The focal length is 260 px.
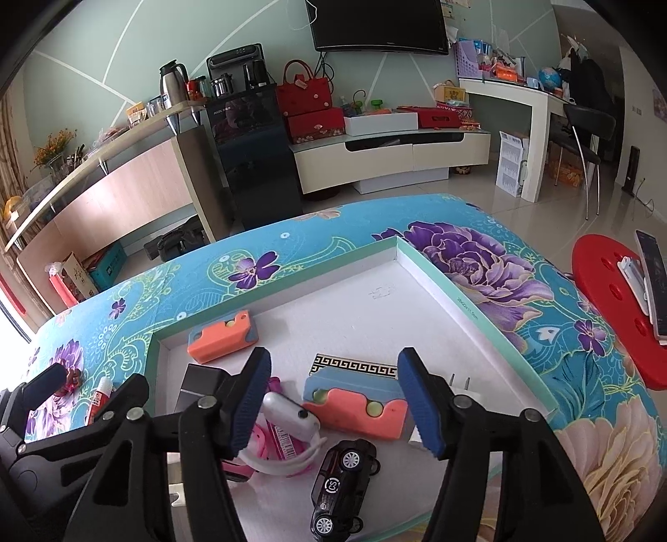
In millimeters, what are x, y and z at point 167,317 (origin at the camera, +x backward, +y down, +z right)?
(-274, 38, -209)

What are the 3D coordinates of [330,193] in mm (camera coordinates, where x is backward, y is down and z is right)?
(-1398, -537, -9)

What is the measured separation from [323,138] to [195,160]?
2.255ft

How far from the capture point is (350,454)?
0.12 m

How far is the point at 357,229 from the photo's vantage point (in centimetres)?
33.1

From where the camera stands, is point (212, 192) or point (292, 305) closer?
point (292, 305)

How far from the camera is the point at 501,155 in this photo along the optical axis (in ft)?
3.94

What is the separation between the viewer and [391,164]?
4.108ft

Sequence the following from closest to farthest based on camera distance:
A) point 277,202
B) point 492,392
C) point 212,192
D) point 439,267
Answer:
point 492,392
point 439,267
point 212,192
point 277,202

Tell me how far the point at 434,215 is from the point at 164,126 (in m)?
1.43

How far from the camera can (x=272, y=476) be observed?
14.0 centimetres

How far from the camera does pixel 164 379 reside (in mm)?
209

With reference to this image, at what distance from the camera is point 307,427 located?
13.2 centimetres

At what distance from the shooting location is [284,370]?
0.674 feet

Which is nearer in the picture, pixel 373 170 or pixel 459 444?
pixel 459 444

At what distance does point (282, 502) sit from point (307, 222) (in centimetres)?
33.9

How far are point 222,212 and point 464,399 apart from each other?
1342mm

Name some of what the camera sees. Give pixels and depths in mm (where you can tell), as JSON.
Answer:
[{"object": "shallow white tray", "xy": [438, 274], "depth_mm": 222}, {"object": "orange-blue block", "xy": [222, 333], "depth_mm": 219}, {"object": "black toy car", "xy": [343, 488], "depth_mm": 107}, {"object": "patterned box", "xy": [354, 367]}, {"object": "red stool", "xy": [613, 292]}, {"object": "red-white tube", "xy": [99, 397]}]
